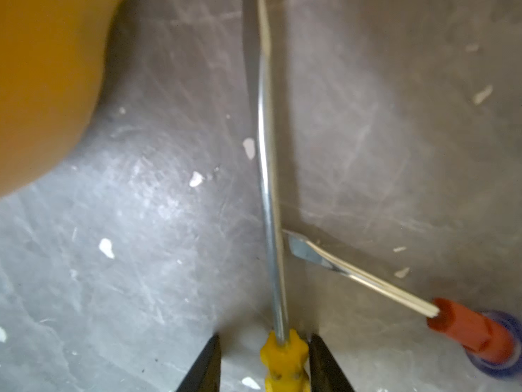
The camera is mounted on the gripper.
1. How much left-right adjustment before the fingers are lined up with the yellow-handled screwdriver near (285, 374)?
right: 1.0 centimeters
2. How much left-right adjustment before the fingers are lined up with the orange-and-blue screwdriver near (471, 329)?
right: 6.7 centimeters
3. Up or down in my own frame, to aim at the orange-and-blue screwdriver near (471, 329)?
up
